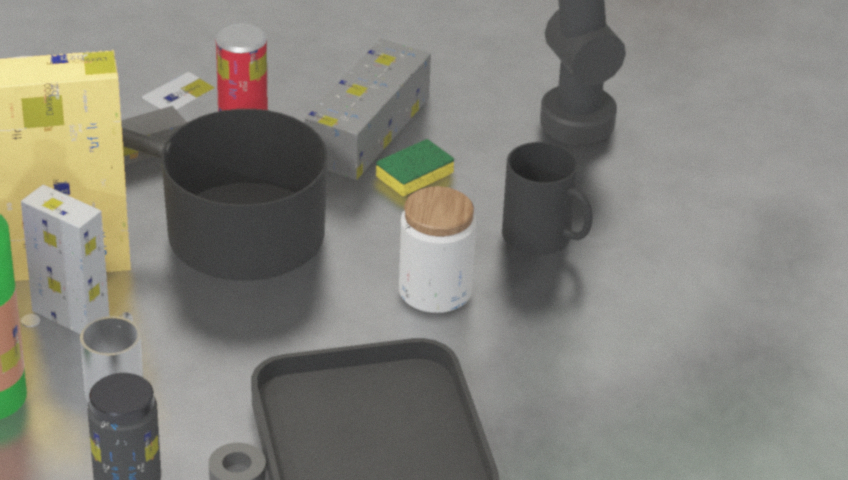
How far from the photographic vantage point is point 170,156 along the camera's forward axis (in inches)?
102.78

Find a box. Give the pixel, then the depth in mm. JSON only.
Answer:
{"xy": [65, 258], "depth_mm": 2425}

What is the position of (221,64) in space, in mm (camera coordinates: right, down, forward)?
(-262, -227, 2773)

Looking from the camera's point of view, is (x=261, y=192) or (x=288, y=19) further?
(x=288, y=19)

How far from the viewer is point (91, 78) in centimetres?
240.5

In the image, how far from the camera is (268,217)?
251.8cm

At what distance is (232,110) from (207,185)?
0.362ft

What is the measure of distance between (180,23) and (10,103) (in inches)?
25.28

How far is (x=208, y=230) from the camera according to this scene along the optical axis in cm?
253.3

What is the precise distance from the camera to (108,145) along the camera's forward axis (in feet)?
8.081

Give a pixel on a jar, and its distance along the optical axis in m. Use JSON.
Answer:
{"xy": [124, 428], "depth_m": 2.209}

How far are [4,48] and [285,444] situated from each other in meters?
0.883

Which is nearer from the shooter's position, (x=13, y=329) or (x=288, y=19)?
(x=13, y=329)

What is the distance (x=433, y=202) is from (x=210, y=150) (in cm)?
33.8

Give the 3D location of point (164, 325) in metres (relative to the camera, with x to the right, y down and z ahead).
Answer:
(-0.303, 0.100, 2.504)

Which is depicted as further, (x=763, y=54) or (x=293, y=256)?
(x=763, y=54)

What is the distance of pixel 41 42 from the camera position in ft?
9.727

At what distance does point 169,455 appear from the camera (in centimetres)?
233.5

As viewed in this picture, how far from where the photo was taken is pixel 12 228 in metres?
2.509
